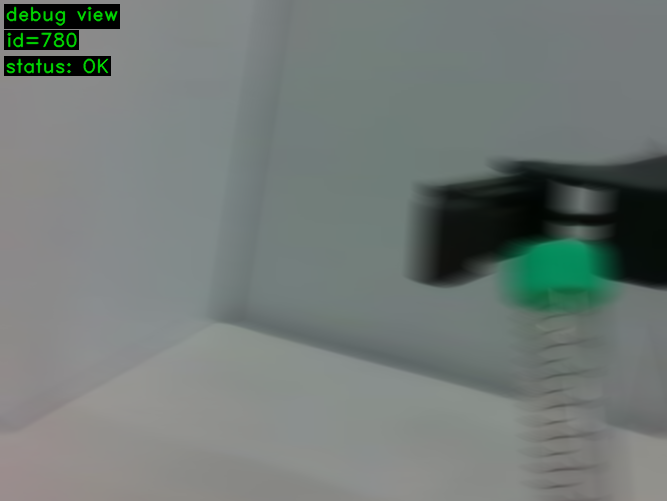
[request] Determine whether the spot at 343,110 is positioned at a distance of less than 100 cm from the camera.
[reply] yes
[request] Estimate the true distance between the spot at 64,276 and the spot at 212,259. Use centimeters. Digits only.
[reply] 23.9
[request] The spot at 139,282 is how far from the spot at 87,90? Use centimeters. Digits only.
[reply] 18.2
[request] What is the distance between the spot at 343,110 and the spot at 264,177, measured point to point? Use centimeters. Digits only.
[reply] 9.8
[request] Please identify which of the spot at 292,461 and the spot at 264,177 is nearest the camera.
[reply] spot at 292,461
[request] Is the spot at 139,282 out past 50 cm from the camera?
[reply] yes
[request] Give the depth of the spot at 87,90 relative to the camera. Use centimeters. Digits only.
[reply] 58.3
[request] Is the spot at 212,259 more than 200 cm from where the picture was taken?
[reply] no
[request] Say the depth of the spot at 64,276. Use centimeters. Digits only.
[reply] 61.2
